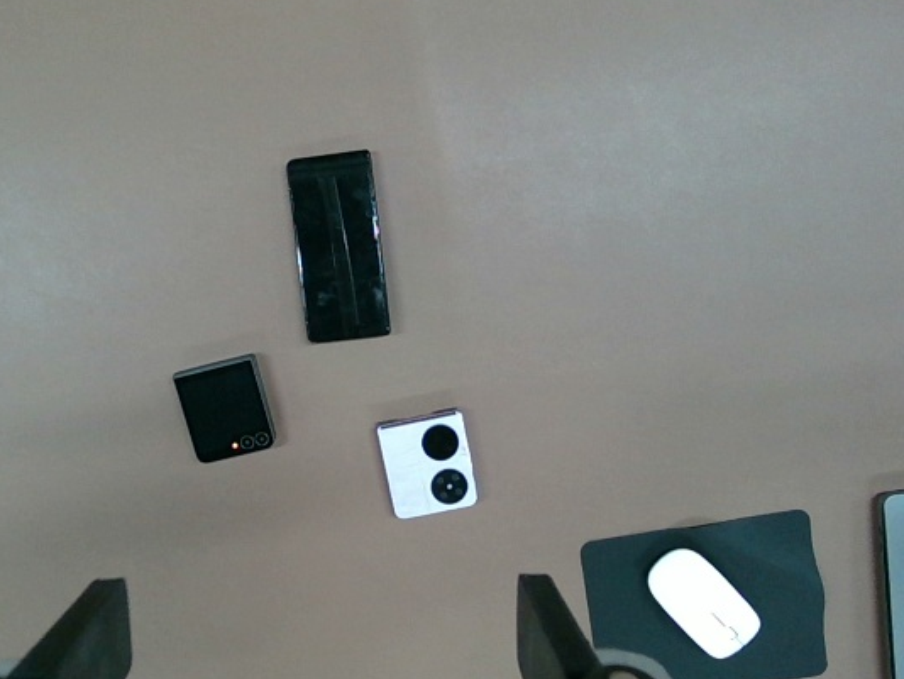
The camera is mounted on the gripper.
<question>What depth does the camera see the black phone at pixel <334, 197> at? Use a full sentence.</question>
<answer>Along the camera's viewing axis, the black phone at pixel <334, 197> is 55.2 cm out.</answer>
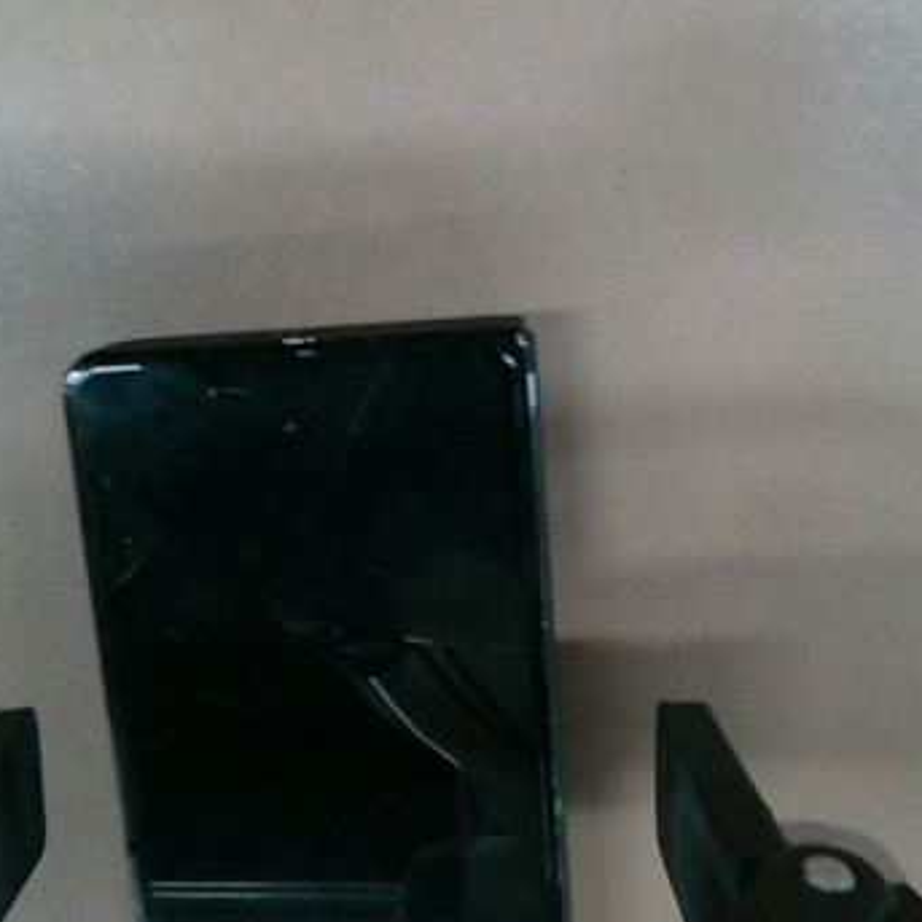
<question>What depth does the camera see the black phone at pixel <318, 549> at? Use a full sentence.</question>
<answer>Along the camera's viewing axis, the black phone at pixel <318, 549> is 15.1 cm out.</answer>
